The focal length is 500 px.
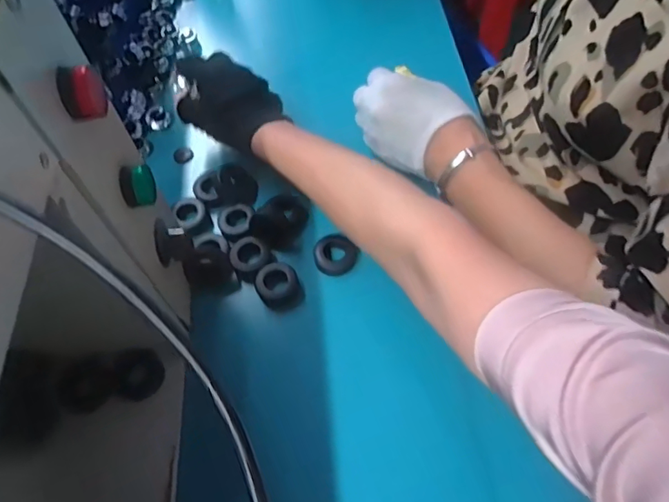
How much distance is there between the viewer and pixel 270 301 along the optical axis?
1.475 feet

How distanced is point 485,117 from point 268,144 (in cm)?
31.1

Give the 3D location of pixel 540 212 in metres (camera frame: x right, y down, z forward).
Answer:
(0.163, -0.030, 0.391)

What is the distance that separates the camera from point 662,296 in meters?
0.322

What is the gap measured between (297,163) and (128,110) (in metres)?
0.269

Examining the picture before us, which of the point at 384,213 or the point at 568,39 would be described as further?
the point at 568,39

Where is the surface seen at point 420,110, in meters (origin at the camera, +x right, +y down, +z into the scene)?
(0.075, -0.123, 0.436)

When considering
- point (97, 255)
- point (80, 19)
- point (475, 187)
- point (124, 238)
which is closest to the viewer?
point (97, 255)

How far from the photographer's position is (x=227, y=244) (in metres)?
0.471

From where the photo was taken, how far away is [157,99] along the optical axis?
0.606 metres

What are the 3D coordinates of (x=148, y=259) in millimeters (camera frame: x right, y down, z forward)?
(-134, 6, 361)

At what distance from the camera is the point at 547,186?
1.722 ft

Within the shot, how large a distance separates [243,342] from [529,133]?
14.93 inches

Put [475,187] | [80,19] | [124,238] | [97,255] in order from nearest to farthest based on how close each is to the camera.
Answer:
[97,255] < [124,238] < [475,187] < [80,19]

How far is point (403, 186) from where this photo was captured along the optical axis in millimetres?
342

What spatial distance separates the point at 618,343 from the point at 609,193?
12.14 inches

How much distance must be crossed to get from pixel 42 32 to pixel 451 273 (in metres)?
0.254

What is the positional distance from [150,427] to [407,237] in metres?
0.248

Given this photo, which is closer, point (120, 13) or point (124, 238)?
point (124, 238)

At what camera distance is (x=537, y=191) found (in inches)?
21.05

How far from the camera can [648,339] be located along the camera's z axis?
0.748ft

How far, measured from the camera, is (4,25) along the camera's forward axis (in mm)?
222

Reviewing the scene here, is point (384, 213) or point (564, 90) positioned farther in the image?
point (564, 90)
